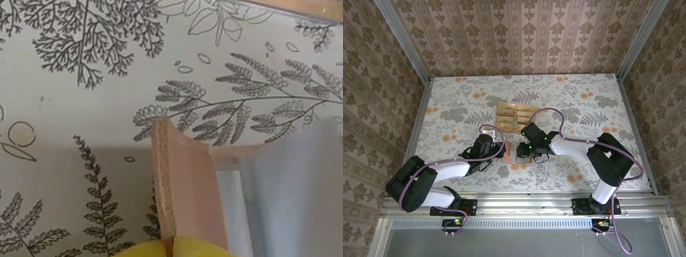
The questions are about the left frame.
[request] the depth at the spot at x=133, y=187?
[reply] Maybe 145 mm.
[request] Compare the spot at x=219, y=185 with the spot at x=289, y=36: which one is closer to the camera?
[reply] The spot at x=219, y=185 is nearer the lens.
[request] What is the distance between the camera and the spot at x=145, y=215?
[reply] It's 145 mm away.
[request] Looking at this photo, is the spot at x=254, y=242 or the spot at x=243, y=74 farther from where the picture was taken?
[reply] The farther one is the spot at x=243, y=74.
